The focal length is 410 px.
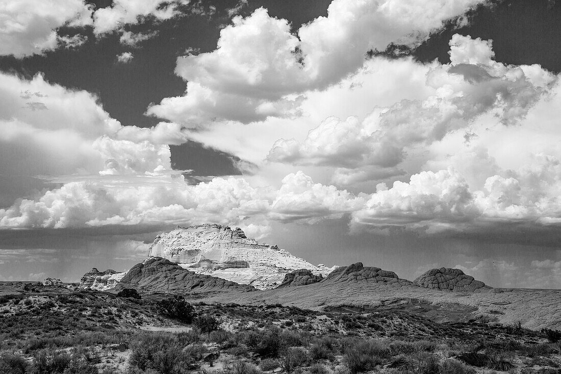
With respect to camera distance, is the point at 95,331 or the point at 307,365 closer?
the point at 307,365

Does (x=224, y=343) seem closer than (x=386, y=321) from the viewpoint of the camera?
Yes

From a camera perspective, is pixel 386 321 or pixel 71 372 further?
pixel 386 321

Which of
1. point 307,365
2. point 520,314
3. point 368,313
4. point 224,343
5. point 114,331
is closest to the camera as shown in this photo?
point 307,365

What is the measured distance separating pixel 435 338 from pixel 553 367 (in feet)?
97.2

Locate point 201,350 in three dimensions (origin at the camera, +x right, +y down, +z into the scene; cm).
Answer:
(-352, 731, 1844)

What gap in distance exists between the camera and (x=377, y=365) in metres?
15.9

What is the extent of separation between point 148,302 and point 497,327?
50.8m

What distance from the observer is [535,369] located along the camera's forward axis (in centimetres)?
1543

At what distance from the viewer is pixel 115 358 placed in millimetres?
18594

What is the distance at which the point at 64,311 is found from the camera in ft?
144

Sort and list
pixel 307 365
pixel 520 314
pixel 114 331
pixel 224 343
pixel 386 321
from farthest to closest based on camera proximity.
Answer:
pixel 520 314 > pixel 386 321 > pixel 114 331 > pixel 224 343 > pixel 307 365

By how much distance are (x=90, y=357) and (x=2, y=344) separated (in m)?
11.9

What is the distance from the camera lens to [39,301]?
151ft

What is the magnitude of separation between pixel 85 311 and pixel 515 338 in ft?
157

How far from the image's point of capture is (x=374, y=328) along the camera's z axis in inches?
1809

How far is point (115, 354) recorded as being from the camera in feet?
63.6

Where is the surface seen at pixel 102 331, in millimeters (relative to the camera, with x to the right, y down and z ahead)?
(-15132, 12253, 35031)

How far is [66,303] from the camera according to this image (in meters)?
47.0

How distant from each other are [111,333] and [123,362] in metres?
11.8

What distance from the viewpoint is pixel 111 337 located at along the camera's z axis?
2438 cm

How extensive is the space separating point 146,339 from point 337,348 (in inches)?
388

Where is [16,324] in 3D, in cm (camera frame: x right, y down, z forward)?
(-2396, 1246, 3747)
